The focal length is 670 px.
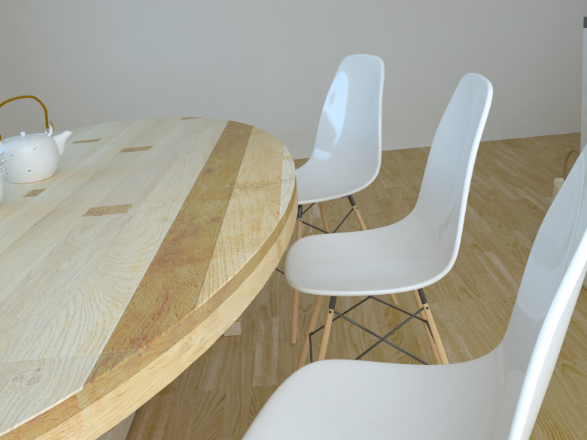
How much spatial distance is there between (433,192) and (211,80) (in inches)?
130

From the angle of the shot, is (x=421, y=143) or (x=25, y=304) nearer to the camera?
(x=25, y=304)

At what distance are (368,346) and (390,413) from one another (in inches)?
44.2

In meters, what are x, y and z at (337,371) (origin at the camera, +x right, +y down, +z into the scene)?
(0.08, 0.26, 1.17)

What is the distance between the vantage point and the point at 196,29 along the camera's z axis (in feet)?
15.2

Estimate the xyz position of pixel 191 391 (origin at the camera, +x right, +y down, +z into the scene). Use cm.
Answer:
(-31, 52, 204)

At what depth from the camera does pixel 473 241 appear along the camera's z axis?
3.00 metres

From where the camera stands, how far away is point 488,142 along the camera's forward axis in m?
4.84

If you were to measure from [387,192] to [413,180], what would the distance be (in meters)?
0.28

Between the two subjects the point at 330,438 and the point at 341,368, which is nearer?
the point at 330,438

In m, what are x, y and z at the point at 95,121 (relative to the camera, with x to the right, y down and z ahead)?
(-1.43, -0.72, 4.84)

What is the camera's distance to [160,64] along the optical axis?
15.5 ft

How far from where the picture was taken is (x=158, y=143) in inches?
80.2

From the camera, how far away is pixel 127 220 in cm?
128

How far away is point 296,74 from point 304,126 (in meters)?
0.39

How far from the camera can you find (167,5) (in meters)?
4.59

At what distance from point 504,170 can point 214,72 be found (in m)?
2.12

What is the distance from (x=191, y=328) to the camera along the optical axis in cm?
87

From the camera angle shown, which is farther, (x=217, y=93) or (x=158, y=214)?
(x=217, y=93)

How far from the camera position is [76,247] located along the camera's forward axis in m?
1.16

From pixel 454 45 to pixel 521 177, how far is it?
1.29 metres

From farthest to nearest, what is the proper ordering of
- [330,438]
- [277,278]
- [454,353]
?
[277,278] > [454,353] > [330,438]

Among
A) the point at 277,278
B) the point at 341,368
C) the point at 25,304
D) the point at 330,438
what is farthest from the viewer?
the point at 277,278
